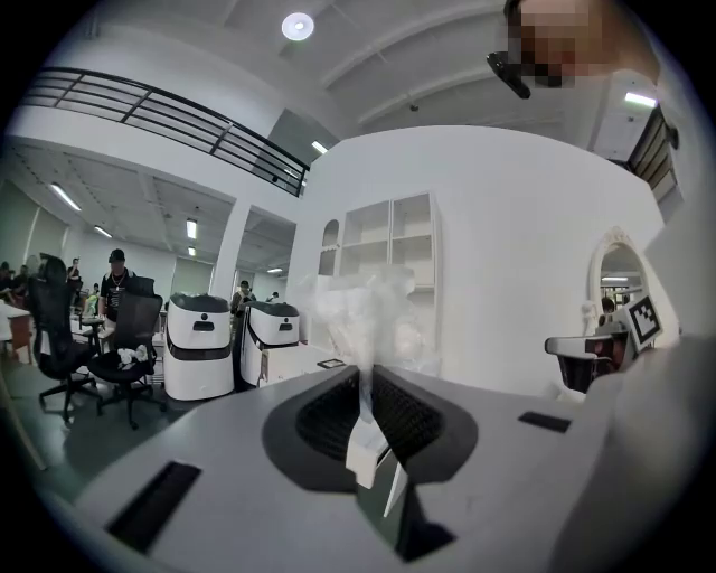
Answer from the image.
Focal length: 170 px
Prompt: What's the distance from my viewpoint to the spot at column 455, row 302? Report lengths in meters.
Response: Roughly 1.00 meters from the viewpoint.

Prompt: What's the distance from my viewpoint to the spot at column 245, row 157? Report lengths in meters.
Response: Roughly 1.90 meters from the viewpoint.

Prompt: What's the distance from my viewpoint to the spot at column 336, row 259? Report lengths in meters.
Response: Roughly 1.28 meters from the viewpoint.

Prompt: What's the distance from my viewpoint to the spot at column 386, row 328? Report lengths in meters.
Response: Roughly 0.11 meters from the viewpoint.

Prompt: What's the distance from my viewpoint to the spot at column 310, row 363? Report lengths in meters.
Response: Roughly 0.92 meters from the viewpoint.

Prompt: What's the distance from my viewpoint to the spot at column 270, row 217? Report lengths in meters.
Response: Roughly 2.26 meters from the viewpoint.

